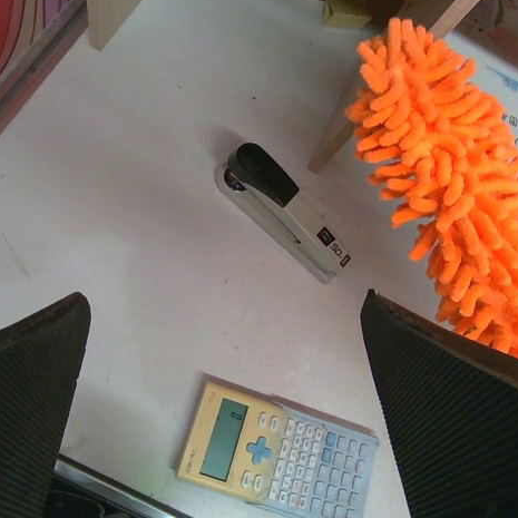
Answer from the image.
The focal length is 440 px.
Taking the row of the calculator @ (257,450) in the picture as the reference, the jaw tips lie above it.
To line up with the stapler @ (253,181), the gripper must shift right.
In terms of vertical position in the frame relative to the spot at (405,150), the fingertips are further down.
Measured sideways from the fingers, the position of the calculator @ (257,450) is 2.4 centimeters right.
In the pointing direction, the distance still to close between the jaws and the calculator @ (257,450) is 1.9 centimeters.
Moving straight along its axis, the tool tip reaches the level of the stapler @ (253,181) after 20.8 centimeters.
